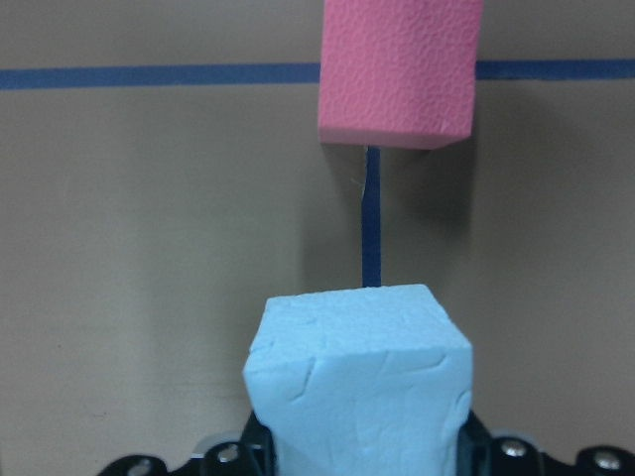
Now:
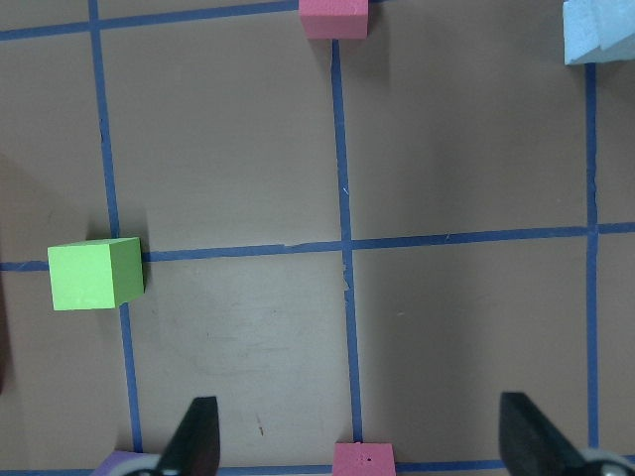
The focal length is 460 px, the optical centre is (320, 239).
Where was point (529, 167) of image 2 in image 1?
out of view
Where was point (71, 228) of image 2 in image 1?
out of view
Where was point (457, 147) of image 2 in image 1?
[583, 355]
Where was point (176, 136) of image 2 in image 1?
[57, 306]
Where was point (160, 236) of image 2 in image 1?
out of view
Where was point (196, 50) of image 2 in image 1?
[101, 146]
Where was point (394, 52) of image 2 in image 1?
[482, 178]
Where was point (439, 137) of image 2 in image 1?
[551, 336]
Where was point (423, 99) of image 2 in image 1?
[528, 268]
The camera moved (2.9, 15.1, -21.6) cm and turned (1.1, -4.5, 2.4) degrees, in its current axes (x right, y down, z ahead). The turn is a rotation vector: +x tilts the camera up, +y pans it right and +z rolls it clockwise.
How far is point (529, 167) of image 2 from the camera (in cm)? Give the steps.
Same point in image 1: out of view, so can't triangulate
Depth: about 44.8 cm
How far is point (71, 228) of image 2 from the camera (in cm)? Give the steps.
Same point in image 1: out of view, so can't triangulate
Depth: about 48.6 cm
